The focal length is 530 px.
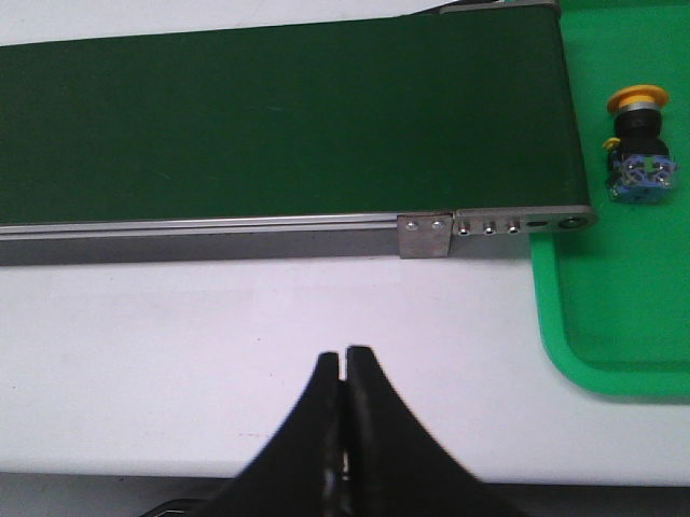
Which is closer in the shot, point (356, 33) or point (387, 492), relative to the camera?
point (387, 492)

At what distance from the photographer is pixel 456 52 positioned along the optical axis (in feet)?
1.152

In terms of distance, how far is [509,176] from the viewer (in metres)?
0.315

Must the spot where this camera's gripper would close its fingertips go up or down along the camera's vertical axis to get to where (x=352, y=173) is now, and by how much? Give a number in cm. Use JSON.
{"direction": "up", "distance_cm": 7.6}

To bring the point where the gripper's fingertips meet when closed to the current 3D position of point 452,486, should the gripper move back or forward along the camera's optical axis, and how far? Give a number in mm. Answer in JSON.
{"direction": "back", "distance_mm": 51}

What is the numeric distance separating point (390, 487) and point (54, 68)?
1.337ft

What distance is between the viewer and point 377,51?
0.358 metres

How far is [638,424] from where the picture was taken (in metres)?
0.317

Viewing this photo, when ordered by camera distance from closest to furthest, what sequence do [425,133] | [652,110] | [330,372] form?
[330,372] → [425,133] → [652,110]

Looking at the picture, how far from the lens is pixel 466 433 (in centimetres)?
32.5

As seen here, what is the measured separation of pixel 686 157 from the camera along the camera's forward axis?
15.06 inches

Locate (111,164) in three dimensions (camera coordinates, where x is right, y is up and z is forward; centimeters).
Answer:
(-14.9, 5.3, 34.6)

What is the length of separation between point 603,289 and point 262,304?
227 millimetres

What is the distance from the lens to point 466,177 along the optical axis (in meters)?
0.317

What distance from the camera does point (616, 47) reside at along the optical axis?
420mm

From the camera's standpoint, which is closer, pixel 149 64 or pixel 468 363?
pixel 468 363

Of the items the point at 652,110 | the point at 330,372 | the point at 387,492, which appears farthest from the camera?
the point at 652,110

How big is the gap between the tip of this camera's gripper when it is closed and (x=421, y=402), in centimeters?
23.3

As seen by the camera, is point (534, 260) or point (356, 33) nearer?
point (534, 260)

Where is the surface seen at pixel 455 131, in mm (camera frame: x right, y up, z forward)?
(71, 71, 330)

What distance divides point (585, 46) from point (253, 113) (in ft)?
0.886

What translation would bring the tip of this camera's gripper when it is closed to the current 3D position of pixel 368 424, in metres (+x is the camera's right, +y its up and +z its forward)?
(0.001, 0.004, -0.034)

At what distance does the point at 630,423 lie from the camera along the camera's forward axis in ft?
1.044

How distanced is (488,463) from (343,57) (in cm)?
27.4

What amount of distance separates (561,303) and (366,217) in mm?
129

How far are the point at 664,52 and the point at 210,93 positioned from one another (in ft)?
1.135

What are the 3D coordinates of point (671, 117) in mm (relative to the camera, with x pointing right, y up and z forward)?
(243, 95, 395)
